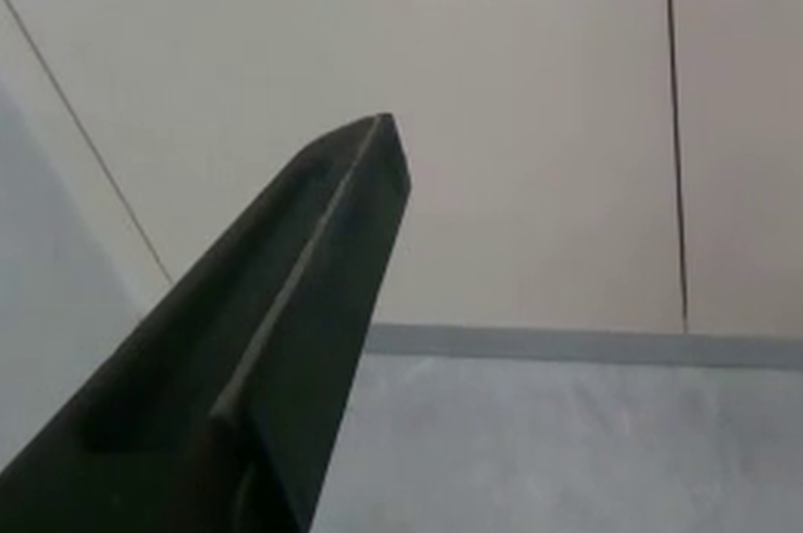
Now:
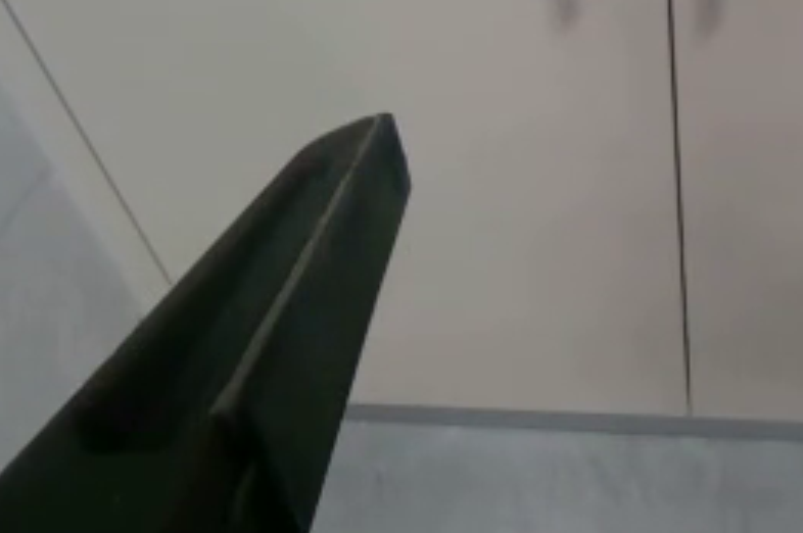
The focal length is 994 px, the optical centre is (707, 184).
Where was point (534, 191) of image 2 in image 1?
[510, 54]
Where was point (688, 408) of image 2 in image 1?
[684, 326]
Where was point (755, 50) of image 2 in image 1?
out of view
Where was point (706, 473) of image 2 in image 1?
[704, 403]
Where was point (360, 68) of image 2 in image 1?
out of view
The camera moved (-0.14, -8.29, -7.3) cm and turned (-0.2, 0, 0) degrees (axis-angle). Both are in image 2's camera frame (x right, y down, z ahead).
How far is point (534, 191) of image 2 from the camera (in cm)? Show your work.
In image 1: (510, 54)
Lens distortion: small
Corrected for the turn = (510, 54) rotated by (0.2, 0, 0) degrees = (510, 50)
Shift in y = 50 - 191 = -141 px
Pixels from centre = 50 - 184 = -134 px
Depth = (focal length * move down - pixels from centre * move ahead) / shift = (994 * (-8.29) - (-134) * (-7.3)) / (-141) = (-8240.26 - 978.2) / (-141) = -9218.46 / (-141) = 65.4 cm
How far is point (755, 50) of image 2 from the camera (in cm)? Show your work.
In image 1: out of view, so can't triangulate
Depth: about 56.6 cm
